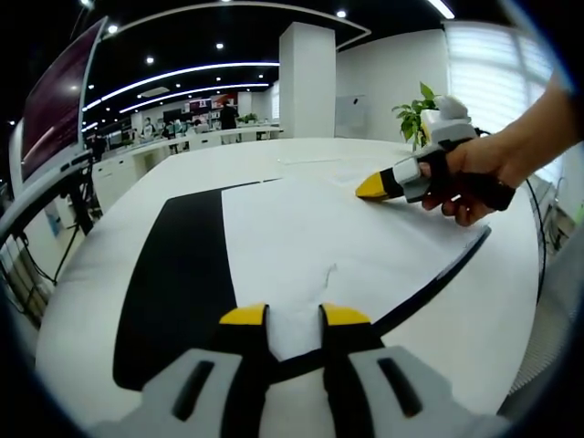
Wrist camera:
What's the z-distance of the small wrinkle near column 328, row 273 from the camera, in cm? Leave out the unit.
14.7
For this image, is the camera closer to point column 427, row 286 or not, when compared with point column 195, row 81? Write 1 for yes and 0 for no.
1
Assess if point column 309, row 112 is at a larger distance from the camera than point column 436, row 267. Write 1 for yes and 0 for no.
1
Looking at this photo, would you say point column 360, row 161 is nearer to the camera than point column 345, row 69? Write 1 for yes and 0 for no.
1
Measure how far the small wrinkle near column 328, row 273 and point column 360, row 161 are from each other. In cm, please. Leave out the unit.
45.8
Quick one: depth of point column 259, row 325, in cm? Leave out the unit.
8.8
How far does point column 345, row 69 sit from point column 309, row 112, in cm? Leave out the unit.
169.2
